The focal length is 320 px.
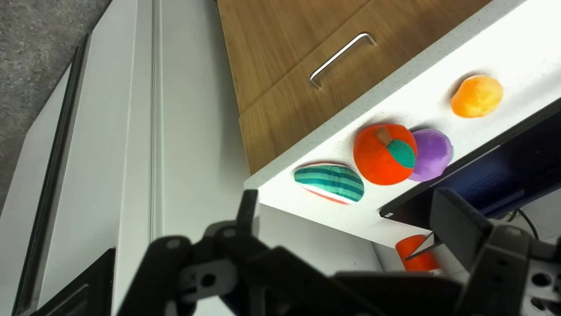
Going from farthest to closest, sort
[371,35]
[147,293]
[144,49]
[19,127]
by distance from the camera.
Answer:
[19,127] → [144,49] → [371,35] → [147,293]

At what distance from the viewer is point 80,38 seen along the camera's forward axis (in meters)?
1.120

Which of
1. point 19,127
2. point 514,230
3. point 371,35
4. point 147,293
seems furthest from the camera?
point 19,127

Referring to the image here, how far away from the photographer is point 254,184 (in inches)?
19.81

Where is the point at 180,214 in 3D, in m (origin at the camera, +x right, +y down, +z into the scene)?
(-0.146, 0.081, 0.463)

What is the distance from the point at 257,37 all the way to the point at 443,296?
0.685 metres

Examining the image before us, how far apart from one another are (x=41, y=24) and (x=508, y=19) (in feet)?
4.212

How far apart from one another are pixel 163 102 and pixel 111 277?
326 millimetres

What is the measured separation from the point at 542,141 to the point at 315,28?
40.5 cm

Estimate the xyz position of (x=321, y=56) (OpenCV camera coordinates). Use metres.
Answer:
(0.065, -0.169, 0.531)

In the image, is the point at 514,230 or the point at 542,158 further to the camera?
the point at 542,158

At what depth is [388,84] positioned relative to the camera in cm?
40.3

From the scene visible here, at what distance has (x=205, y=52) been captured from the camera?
2.761 ft

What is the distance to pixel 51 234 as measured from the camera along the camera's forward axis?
56.8 cm

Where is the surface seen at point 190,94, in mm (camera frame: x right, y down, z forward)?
(-191, -135, 673)

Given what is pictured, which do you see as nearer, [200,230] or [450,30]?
[450,30]

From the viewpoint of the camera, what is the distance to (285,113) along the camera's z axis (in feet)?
1.788

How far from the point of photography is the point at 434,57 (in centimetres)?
37.2

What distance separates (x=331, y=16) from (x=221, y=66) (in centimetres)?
39.9

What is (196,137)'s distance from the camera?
600mm

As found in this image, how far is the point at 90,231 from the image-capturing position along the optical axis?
44.4 centimetres

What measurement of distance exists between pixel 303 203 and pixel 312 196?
2.3cm

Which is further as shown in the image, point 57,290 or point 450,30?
point 57,290
